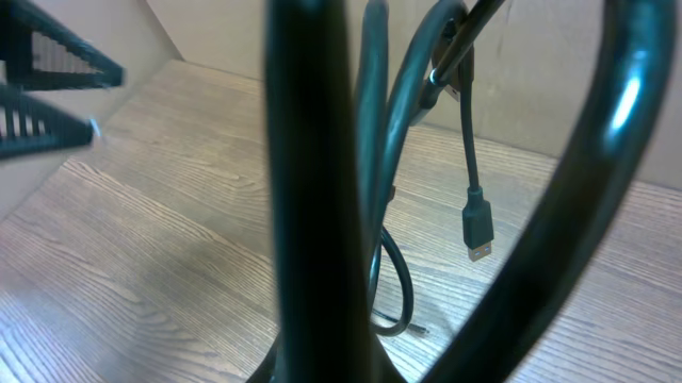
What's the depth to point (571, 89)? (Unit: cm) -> ~48.8cm
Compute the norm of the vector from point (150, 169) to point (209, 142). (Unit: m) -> ~0.144m
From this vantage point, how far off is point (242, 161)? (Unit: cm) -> ~73.3cm
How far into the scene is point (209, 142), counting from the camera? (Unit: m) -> ~0.782m
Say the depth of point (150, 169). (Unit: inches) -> ~30.4in
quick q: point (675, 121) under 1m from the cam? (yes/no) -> yes
